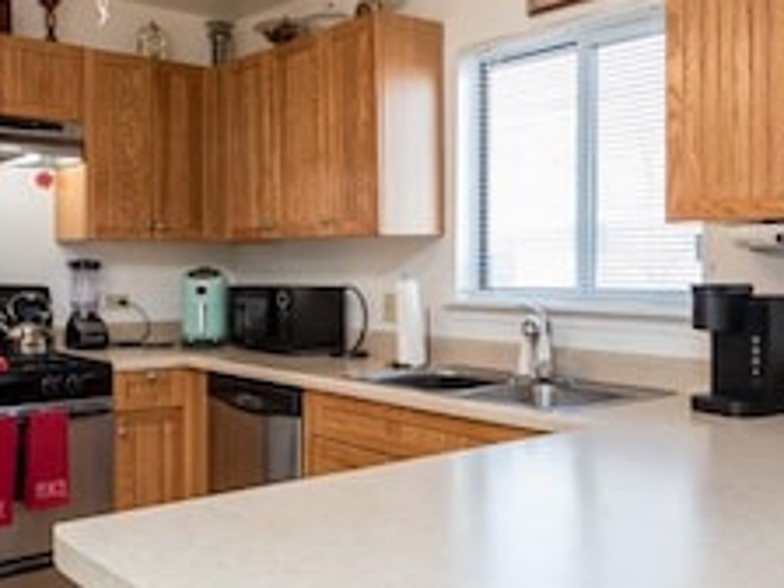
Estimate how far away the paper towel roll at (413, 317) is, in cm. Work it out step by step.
Opposite edges: (409, 277), (412, 368)
Physical size: about 34.2 cm
Size in pixels = sqrt((412 - 409)^2 + (368 - 277)^2) = 91 px
Focal length: about 900 px
Distance = focal length * physical size / size in pixels = 900 * 34.2 / 91 = 338.2 cm
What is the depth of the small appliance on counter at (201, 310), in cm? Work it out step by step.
Opposite edges: (205, 266), (203, 345)
Physical size: about 36.2 cm
Size in pixels = sqrt((205 - 203)^2 + (345 - 266)^2) = 79 px
Distance = focal length * physical size / size in pixels = 900 * 36.2 / 79 = 412.4 cm
